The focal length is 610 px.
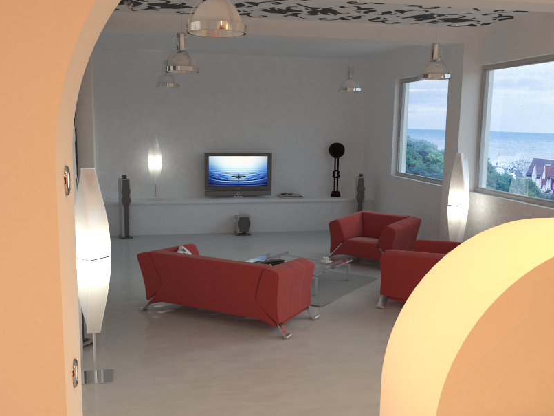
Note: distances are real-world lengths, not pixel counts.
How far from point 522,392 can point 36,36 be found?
2.10 meters

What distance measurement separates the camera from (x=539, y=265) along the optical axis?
2.26 metres

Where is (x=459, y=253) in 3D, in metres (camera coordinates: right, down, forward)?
(0.80, 0.20, 2.67)

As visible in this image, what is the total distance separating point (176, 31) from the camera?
787 cm

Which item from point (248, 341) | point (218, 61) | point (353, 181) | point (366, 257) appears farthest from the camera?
point (353, 181)

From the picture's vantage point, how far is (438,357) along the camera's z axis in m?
2.33

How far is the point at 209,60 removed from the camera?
1217cm

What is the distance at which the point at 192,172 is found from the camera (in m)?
12.4

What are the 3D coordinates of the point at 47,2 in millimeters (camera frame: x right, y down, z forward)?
(-667, -595, 1771)

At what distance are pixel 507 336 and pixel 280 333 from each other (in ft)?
13.8

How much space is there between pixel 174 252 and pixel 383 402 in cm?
468

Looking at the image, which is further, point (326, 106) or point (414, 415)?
point (326, 106)

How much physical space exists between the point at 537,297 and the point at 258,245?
8697mm

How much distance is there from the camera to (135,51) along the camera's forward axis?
11765 millimetres

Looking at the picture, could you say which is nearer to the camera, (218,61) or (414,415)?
(414,415)

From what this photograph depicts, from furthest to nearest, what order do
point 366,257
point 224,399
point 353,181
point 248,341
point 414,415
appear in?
point 353,181 > point 366,257 > point 248,341 > point 224,399 > point 414,415

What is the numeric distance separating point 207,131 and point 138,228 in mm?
2399

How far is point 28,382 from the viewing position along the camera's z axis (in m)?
1.91

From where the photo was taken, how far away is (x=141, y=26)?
772 centimetres

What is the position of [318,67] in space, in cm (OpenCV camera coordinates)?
(86, -290, 1267)

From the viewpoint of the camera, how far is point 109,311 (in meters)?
6.96

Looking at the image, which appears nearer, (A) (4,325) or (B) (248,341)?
(A) (4,325)

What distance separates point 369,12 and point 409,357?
582 centimetres
